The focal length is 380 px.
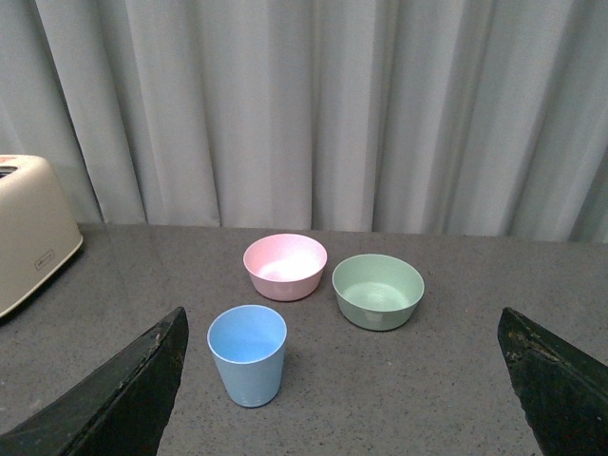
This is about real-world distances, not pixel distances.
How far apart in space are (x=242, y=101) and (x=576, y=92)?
51.6 centimetres

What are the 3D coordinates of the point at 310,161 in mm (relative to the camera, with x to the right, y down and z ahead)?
(9, -122, 645)

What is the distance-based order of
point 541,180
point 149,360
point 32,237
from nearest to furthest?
point 149,360, point 32,237, point 541,180

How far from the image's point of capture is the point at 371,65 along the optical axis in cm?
54.9

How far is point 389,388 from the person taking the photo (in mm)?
406

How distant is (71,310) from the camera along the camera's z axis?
0.514m

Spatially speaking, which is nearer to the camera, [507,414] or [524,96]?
[507,414]

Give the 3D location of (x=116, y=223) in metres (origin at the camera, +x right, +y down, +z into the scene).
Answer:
(-0.358, -0.017, 0.715)

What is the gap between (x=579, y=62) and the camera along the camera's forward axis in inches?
21.96

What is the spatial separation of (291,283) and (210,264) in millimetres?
168

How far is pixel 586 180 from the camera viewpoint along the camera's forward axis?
61.5 cm

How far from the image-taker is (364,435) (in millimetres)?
361

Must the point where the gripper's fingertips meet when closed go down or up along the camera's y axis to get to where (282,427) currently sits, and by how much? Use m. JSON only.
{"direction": "down", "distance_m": 0.169}

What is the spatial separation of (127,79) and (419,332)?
1.867ft

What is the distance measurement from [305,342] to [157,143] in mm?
397

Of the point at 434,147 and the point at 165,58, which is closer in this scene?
the point at 165,58

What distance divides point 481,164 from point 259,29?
0.427m

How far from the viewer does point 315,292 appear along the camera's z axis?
0.543 meters

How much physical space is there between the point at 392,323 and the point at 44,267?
49.6cm

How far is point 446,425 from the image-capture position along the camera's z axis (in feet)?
1.212

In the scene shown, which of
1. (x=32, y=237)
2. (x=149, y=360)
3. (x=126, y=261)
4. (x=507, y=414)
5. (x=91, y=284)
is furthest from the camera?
(x=126, y=261)

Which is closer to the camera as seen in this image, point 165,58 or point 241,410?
point 241,410

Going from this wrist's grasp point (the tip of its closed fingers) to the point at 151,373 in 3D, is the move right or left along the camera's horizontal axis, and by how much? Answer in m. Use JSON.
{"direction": "left", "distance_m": 0.040}

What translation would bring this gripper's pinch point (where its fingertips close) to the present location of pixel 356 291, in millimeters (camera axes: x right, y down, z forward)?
(66, 61, 438)

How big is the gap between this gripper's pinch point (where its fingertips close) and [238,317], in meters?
0.318

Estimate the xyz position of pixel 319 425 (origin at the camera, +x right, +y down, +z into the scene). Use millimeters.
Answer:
(15, 190, 371)

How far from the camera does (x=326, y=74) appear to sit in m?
0.585
